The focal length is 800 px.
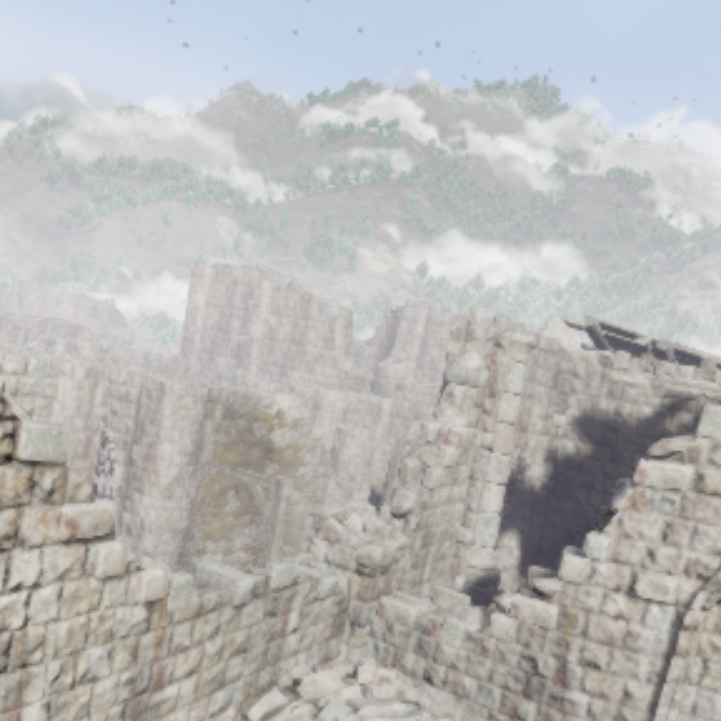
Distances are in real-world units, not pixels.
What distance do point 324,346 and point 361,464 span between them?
48.7ft

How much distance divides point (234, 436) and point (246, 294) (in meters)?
24.3

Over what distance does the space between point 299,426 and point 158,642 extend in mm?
17567

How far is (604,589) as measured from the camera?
12.0 meters

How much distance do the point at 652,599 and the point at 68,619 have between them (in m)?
8.22

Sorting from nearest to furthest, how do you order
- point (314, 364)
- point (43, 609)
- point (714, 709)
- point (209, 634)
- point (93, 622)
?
1. point (43, 609)
2. point (93, 622)
3. point (209, 634)
4. point (714, 709)
5. point (314, 364)

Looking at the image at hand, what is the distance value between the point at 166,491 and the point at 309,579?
1105cm

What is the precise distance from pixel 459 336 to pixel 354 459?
13.6 metres

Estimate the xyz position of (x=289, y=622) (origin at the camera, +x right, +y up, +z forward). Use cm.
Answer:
(-112, -407, 1189)

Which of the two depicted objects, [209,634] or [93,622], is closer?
[93,622]

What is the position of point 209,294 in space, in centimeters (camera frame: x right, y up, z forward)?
(-943, 381, 4951)

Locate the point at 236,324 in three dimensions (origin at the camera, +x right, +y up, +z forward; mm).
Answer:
(-7522, 1922, 48040)

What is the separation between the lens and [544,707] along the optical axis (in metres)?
12.2

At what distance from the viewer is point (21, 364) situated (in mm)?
17828

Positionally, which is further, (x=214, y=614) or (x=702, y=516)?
(x=702, y=516)

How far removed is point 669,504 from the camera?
1178 centimetres

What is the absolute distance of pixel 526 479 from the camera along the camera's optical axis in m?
21.4

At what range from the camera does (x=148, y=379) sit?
73.9 ft

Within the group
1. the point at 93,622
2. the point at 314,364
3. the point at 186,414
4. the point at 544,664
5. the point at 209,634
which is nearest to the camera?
the point at 93,622

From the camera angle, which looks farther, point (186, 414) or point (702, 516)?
point (186, 414)

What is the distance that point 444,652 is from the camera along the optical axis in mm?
13128

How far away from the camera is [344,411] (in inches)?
1524

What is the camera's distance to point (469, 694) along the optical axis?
1284 cm
